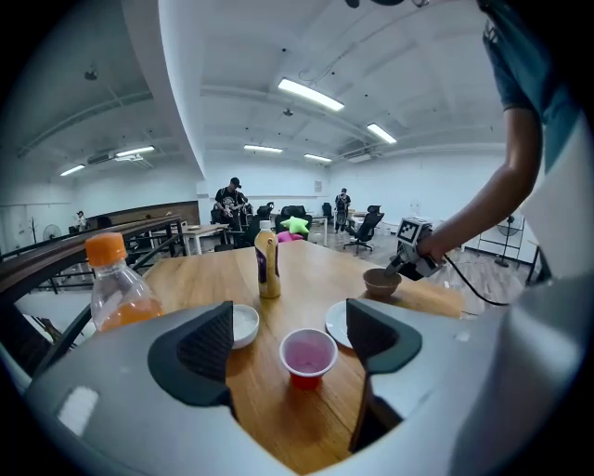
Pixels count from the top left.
the surface at (292, 266) depth:
0.6 m
nearest pick (the surface at (310, 191), the red cup at (307, 353)):
The red cup at (307, 353)
the surface at (297, 159) camera depth:
6.0 m
